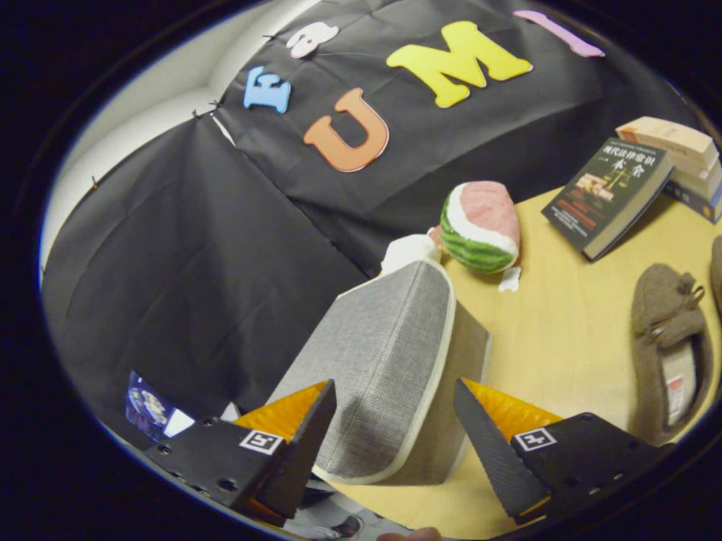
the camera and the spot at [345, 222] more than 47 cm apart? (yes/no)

Yes.

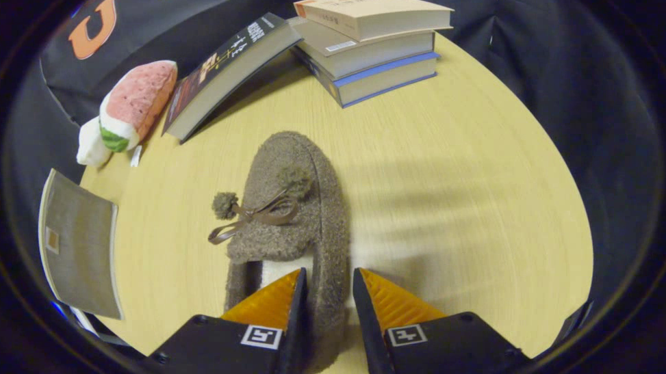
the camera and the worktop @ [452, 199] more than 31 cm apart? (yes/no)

No.

